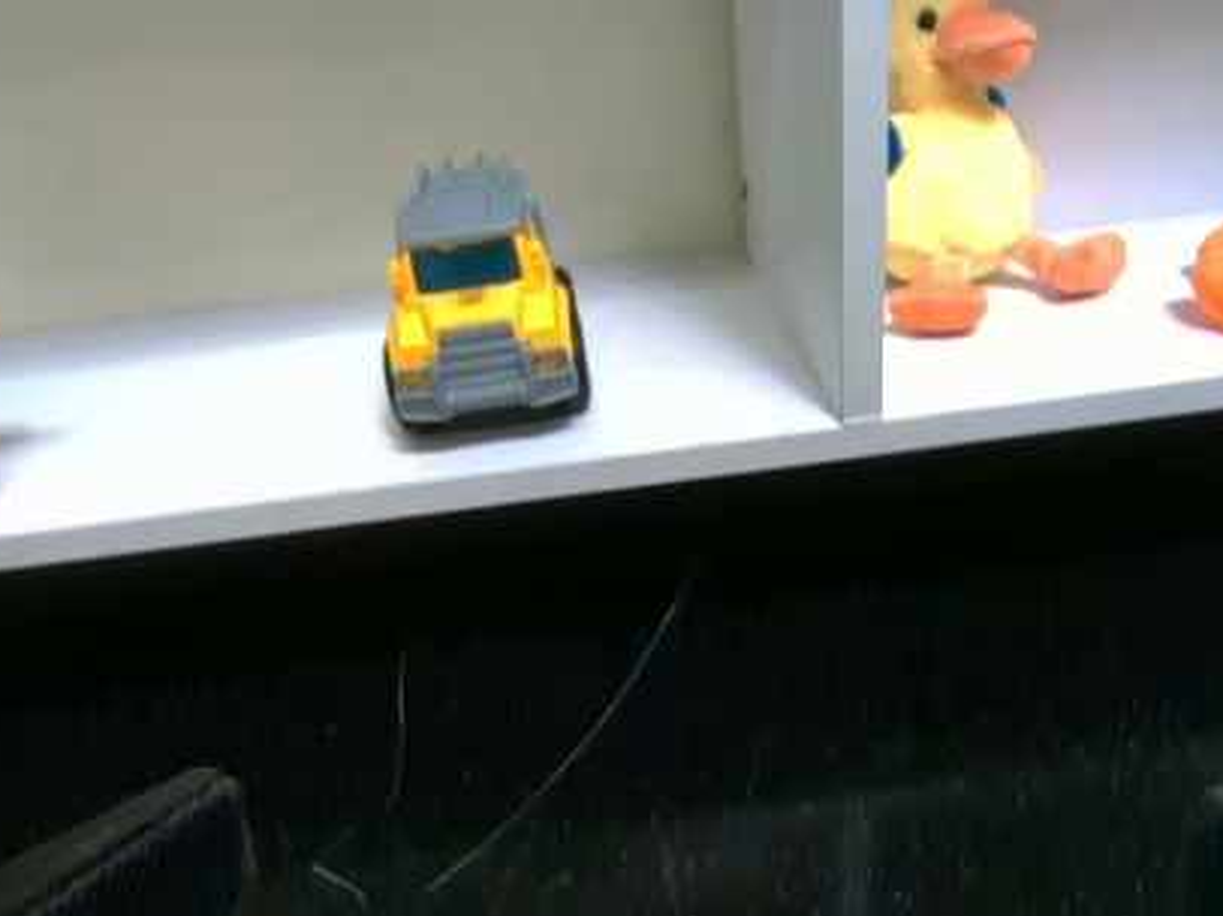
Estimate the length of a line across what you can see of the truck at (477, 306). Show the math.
Real size ≈ 8.4 cm
Endpoints: (460, 166), (492, 417)
Size in pixels = √((492 − 460)² + (417 − 166)²) = 253 px
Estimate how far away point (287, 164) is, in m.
0.429
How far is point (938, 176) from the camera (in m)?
0.341
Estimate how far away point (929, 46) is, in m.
0.336
